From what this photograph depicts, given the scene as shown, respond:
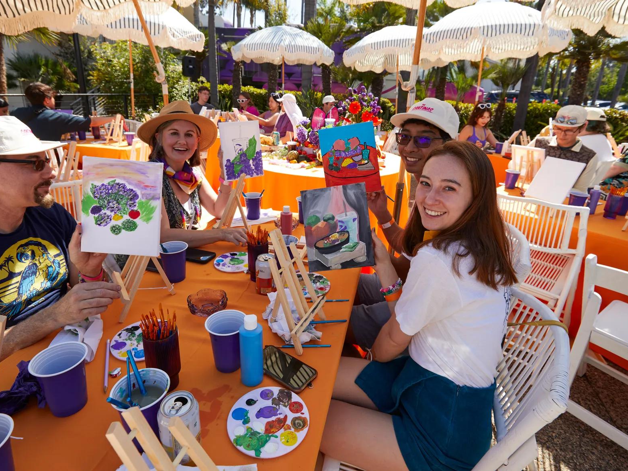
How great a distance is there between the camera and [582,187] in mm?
3914

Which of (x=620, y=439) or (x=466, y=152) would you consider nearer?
(x=466, y=152)

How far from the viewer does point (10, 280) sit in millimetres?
1550

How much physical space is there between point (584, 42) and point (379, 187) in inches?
493

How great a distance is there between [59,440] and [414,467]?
3.77 feet

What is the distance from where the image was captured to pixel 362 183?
172 cm

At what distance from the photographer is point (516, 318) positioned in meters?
1.86

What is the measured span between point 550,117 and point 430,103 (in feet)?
39.8

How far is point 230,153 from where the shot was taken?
2.78 metres

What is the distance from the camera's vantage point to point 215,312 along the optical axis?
5.02ft

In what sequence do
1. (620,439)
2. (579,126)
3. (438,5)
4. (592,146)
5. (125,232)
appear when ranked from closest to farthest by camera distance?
(125,232) → (620,439) → (579,126) → (592,146) → (438,5)

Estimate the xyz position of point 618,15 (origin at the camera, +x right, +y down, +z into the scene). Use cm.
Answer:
(338, -244, 408)

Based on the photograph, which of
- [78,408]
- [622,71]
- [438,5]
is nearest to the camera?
[78,408]

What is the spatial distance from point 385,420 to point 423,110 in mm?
1828

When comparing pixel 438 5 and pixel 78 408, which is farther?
pixel 438 5

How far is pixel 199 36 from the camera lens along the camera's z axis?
631 cm

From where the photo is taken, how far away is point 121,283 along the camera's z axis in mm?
1535

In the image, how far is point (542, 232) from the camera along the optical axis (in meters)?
3.06

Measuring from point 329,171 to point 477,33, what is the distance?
15.5 ft

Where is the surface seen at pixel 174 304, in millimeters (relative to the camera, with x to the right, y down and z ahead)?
(-662, 328, 1711)

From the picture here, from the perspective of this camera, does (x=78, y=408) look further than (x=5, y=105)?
No

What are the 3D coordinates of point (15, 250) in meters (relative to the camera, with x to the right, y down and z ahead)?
(-1.32, 0.06, 1.58)

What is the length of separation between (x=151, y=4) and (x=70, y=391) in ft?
13.4
